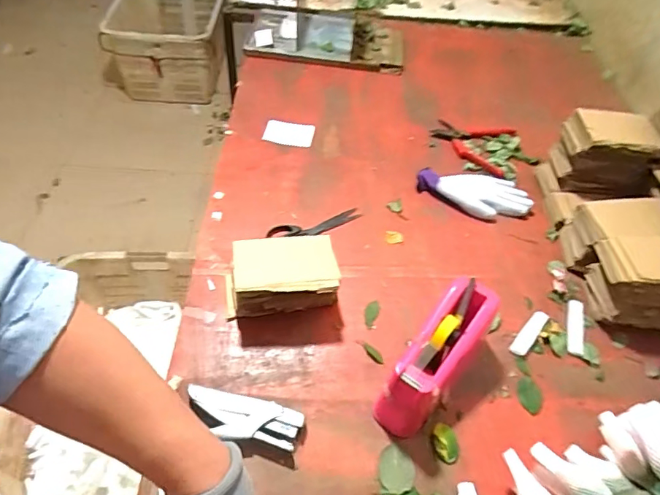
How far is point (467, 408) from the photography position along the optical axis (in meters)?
0.645

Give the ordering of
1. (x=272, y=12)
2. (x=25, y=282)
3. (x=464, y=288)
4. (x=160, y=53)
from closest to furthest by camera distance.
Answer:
1. (x=25, y=282)
2. (x=464, y=288)
3. (x=272, y=12)
4. (x=160, y=53)

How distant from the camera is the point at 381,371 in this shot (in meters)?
0.652

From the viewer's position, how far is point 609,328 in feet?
2.380

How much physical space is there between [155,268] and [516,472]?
1047 mm

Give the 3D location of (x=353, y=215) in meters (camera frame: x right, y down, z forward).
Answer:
(0.041, -0.055, 0.832)

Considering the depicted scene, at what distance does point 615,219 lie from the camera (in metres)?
0.753

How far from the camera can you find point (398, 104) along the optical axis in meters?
1.038

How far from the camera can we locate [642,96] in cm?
118.0

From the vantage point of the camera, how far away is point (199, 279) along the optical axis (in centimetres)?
73.3

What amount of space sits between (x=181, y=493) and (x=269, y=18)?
114.0 cm

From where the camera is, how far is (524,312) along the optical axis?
733 mm

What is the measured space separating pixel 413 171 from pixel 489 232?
18.1cm

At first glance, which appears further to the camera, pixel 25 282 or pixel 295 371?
pixel 295 371

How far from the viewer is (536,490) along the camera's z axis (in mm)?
502

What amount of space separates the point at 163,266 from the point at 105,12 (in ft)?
4.900

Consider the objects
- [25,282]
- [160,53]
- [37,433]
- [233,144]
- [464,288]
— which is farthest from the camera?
[160,53]

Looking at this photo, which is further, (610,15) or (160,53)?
(160,53)

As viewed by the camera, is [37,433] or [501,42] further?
[501,42]

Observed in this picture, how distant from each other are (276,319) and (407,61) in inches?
30.05

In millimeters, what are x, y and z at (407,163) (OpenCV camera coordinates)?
(149, -160, 919)

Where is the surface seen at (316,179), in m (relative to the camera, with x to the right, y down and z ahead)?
(-0.025, -0.124, 0.878)

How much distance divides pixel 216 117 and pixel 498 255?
1.620 metres
